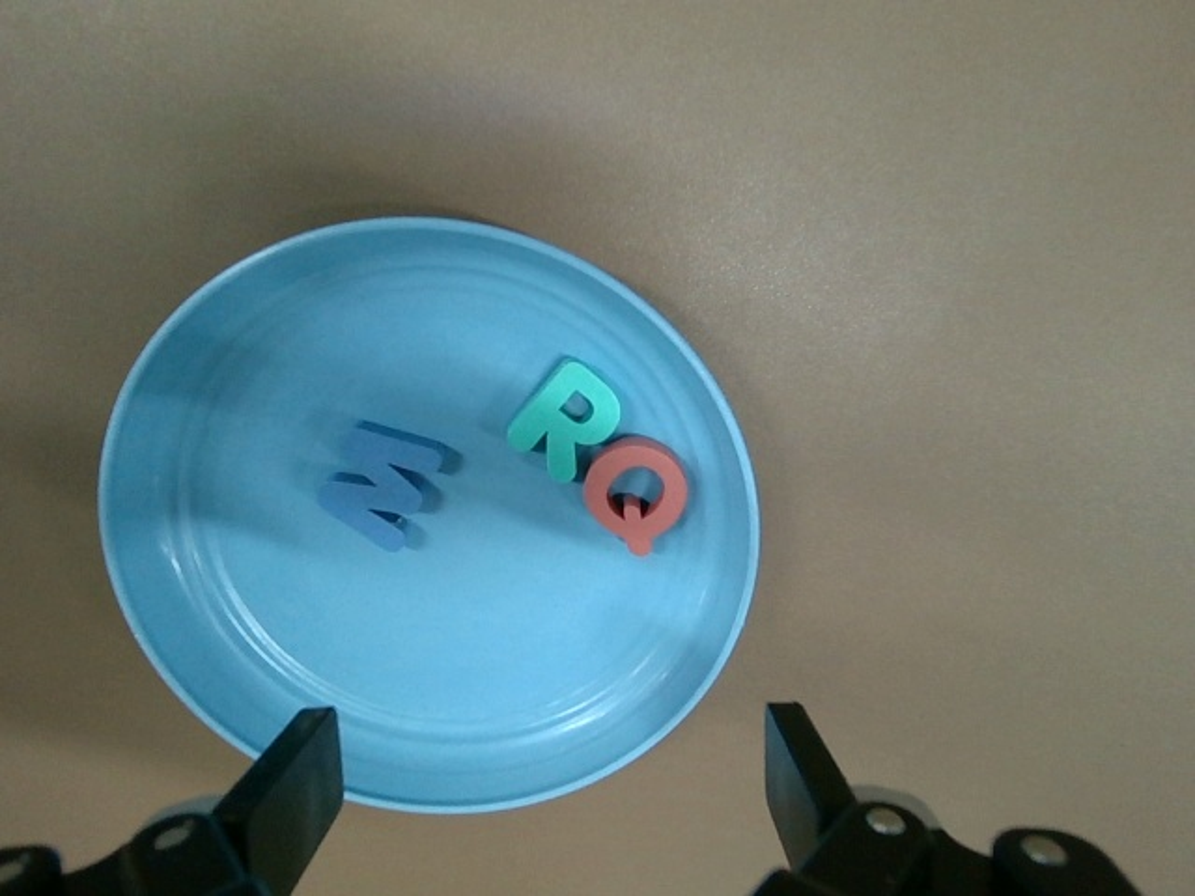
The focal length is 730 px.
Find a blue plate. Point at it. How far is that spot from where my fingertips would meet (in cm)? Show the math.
Where the fingertips would meet: at (554, 714), depth ≈ 16.4 cm
Blue plate: at (499, 661), depth ≈ 25.4 cm
Forward = object depth - fingertip depth = 25.4 - 16.4 = 9.0 cm
Right of the fingertips ≈ -2.5 cm
Down from the fingertips ≈ 1.4 cm
Total distance = √(forward² + right² + down²) = √(9.0² + (-2.5)² + 1.4²) = 9.4 cm
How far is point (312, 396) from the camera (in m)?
0.222
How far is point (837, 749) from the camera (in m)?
0.278
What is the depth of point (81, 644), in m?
0.251
